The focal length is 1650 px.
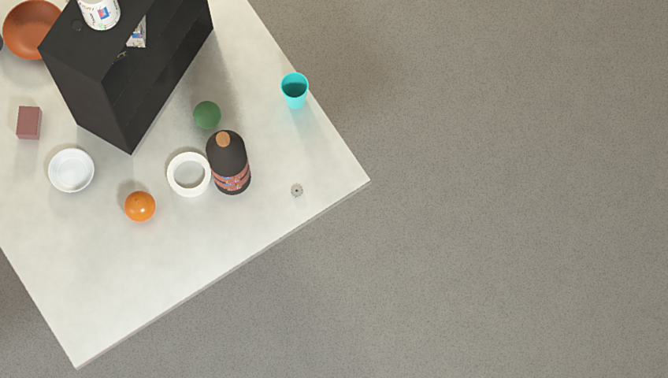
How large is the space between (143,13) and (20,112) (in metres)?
0.60

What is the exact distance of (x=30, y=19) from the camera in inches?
156.89

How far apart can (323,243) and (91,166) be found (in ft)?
2.75

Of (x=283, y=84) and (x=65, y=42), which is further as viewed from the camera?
(x=283, y=84)

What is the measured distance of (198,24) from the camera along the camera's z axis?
156.51 inches

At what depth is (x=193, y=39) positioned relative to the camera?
13.009ft

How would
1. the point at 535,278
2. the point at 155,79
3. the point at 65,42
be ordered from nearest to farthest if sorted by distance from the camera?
the point at 65,42 < the point at 155,79 < the point at 535,278

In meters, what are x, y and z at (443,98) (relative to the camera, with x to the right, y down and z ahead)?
(0.306, -0.251, 4.583)

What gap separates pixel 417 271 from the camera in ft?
14.61

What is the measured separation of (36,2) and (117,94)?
1.763 feet

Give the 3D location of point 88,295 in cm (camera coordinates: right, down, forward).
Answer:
(-56.7, 24.7, 380.6)

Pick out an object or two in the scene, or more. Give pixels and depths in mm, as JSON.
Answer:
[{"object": "ball", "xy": [207, 114], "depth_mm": 3852}, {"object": "bottle", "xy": [228, 162], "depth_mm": 3633}]

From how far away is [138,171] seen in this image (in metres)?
3.88

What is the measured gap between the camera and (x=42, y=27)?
156.64 inches

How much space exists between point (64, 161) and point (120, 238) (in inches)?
9.03

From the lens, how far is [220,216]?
3.85m

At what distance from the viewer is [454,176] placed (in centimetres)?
452.3

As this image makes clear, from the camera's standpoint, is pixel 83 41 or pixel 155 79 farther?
pixel 155 79
